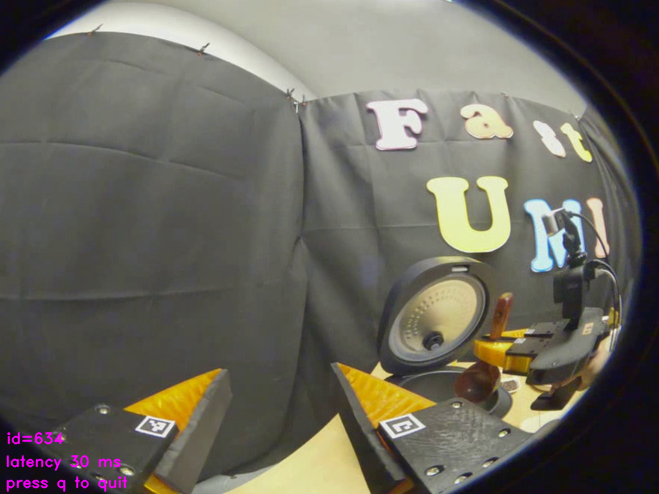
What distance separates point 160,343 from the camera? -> about 46.0 cm
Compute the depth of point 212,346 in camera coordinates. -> about 60.2 cm
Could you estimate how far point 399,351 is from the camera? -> about 43.2 cm
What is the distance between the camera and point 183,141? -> about 55.6 cm
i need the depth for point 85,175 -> about 30.0 cm
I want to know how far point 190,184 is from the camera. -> about 58.5 cm
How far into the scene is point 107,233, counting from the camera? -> about 36.8 cm
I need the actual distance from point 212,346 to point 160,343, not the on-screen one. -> about 17.4 cm
